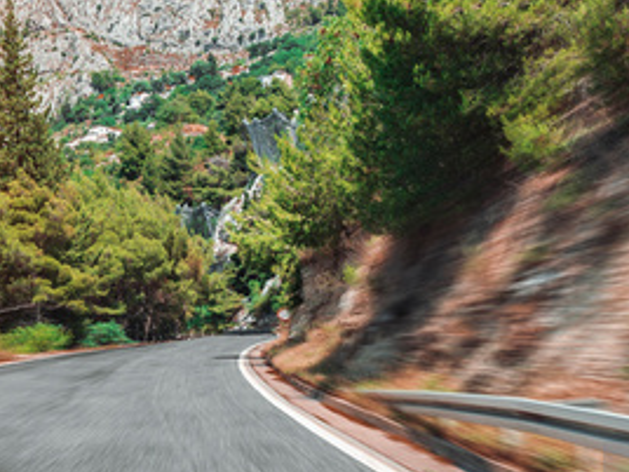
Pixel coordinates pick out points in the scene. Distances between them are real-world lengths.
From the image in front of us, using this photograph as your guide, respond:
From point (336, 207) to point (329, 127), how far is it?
10.3 feet

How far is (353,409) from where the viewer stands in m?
13.1

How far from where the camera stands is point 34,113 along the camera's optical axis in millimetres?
52942

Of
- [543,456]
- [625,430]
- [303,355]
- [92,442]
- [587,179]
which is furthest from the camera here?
[303,355]

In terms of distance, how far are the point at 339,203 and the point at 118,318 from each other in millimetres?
42575

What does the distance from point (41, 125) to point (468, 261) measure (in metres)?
38.8

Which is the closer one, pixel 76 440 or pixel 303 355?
pixel 76 440

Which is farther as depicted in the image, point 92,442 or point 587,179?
point 587,179

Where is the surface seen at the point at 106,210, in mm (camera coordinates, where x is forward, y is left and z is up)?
(67703, 15124, 1902)

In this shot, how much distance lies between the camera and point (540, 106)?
17719 millimetres

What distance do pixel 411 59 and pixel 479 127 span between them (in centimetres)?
211

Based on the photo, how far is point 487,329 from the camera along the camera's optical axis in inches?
613

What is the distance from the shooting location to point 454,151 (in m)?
20.8

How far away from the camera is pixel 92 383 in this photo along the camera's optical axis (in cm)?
1855

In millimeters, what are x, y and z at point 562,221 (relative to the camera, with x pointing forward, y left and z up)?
(16333, -4109, 265)

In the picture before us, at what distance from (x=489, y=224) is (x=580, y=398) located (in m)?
9.17

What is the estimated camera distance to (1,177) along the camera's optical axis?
169 ft

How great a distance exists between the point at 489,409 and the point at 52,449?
4446 mm

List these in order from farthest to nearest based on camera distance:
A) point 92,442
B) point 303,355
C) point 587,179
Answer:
point 303,355, point 587,179, point 92,442

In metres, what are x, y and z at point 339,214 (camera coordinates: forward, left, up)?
(33.50, -0.81, 0.78)

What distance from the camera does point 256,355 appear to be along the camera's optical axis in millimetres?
33445

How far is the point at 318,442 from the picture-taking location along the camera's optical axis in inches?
397
